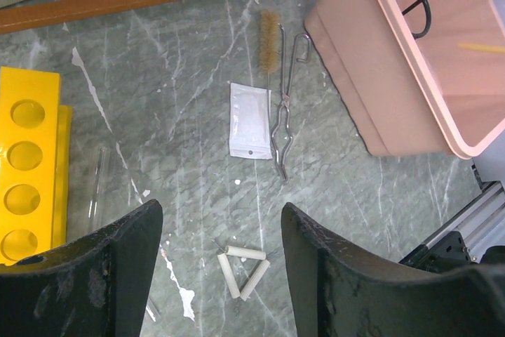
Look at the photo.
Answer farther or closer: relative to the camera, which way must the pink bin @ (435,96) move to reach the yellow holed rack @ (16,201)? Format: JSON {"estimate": "closer"}
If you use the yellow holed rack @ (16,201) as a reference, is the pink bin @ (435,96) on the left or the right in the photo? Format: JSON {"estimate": "right"}
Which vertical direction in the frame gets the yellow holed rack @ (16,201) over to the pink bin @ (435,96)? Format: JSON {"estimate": "up"}
